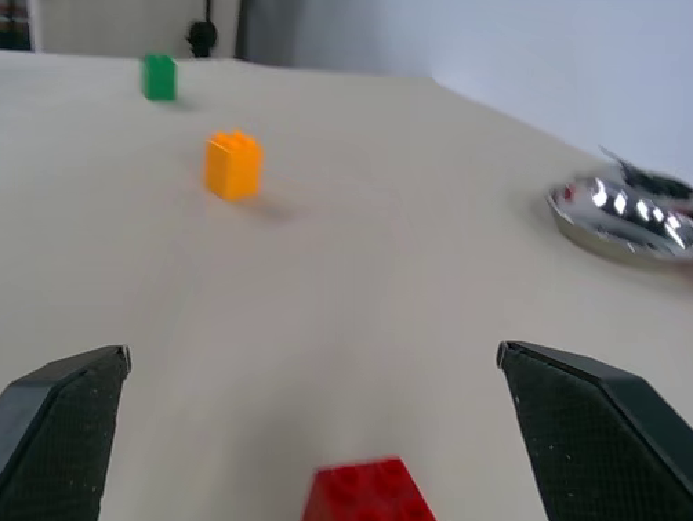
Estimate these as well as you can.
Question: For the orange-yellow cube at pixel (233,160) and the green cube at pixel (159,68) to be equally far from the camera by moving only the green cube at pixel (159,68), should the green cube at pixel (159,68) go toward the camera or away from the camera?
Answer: toward the camera

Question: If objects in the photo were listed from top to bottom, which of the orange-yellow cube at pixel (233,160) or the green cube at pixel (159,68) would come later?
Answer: the orange-yellow cube

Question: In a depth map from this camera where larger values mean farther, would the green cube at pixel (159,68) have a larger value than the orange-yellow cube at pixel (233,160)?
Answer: yes

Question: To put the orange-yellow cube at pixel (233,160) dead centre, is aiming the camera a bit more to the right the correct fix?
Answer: no

